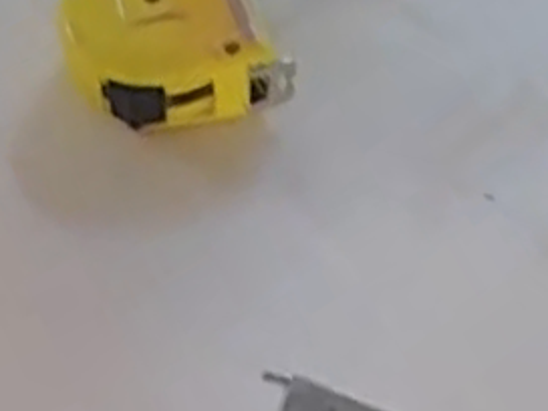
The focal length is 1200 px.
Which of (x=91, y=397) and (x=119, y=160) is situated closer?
(x=91, y=397)

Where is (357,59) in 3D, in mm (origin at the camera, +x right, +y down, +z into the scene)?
(29, -50, 422)

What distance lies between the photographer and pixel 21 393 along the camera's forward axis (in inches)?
14.02

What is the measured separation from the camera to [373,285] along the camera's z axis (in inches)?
14.78

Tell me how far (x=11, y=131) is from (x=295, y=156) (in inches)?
3.78

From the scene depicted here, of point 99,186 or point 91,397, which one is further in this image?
point 99,186

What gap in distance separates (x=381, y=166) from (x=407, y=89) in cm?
3.3

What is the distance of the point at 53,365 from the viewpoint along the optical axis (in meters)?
0.364

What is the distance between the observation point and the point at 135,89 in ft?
1.288

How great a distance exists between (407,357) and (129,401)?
8.4cm

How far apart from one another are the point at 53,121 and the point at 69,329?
0.074 metres

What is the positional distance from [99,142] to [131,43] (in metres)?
0.034

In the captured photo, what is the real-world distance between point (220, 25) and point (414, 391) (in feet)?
0.442

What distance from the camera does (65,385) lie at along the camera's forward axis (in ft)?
1.180

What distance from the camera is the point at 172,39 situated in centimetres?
39.4

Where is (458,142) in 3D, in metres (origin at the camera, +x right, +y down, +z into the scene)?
(0.061, -0.021, 0.401)

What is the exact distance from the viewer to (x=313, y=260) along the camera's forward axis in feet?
1.251

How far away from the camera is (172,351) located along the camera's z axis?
36.7 cm

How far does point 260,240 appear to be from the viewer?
388 millimetres

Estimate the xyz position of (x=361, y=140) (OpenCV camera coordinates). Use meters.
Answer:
(0.029, -0.022, 0.402)
